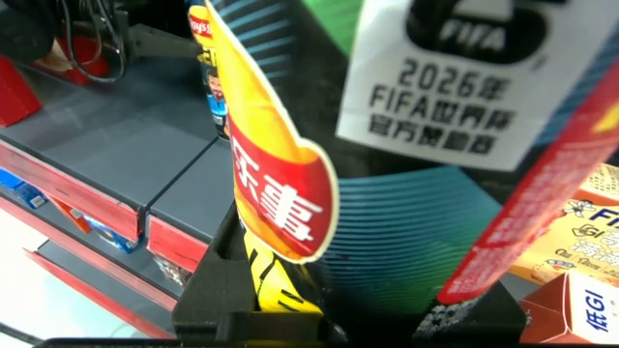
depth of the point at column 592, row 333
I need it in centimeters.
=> Approx. 16.8 centimeters
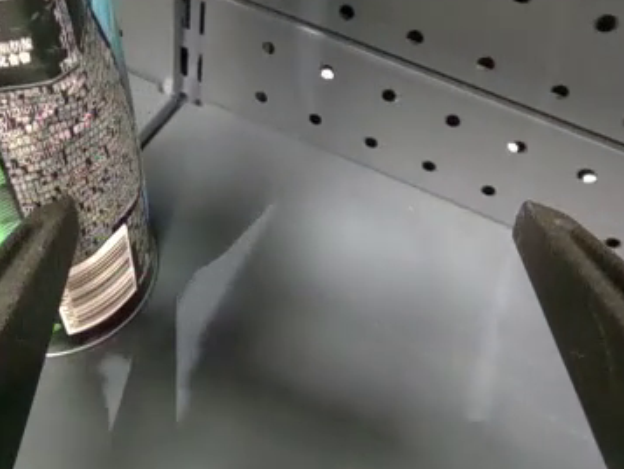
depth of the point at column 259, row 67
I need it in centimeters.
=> Approx. 22.4 centimeters
